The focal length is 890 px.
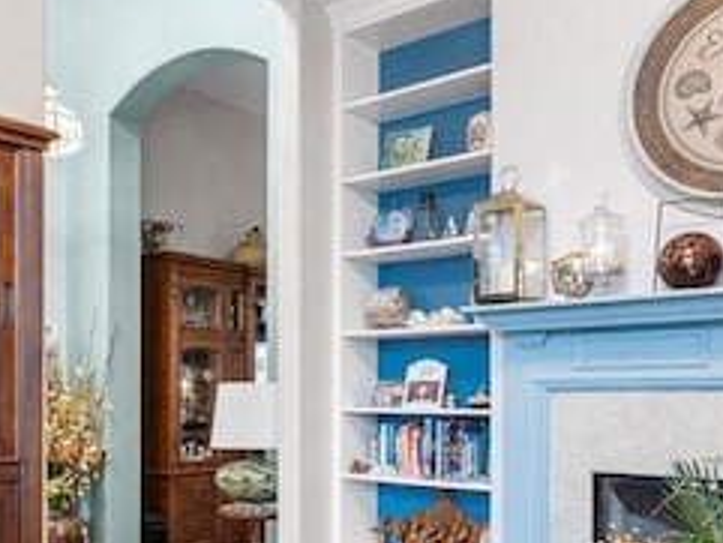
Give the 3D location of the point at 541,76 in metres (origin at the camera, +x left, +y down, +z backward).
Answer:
(-0.65, -0.70, -3.66)

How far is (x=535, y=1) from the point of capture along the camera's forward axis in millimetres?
3721

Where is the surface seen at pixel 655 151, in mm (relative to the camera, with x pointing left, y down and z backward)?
(-977, -381, -3334)

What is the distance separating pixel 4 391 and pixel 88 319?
373 centimetres

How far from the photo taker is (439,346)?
14.2 feet

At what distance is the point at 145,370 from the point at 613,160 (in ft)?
12.7

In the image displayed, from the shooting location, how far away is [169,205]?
6939 mm

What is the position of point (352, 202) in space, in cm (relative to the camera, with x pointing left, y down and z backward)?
(7, -32, -454)

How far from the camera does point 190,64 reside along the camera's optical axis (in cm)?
575

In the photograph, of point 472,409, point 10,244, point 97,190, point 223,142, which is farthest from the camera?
point 223,142

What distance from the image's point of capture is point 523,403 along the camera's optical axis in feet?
11.3

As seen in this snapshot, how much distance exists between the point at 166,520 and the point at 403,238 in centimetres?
299

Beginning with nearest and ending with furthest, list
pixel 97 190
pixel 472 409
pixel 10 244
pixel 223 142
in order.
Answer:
pixel 10 244, pixel 472 409, pixel 97 190, pixel 223 142

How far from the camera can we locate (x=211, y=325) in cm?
665

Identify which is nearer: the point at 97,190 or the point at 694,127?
the point at 694,127

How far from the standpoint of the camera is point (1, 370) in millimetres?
2352

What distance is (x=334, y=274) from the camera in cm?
444

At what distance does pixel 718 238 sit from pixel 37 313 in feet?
7.27

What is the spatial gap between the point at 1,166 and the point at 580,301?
1.96 m

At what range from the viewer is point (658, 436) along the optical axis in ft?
10.3

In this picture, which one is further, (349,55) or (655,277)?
(349,55)

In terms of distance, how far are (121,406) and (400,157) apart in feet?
8.77
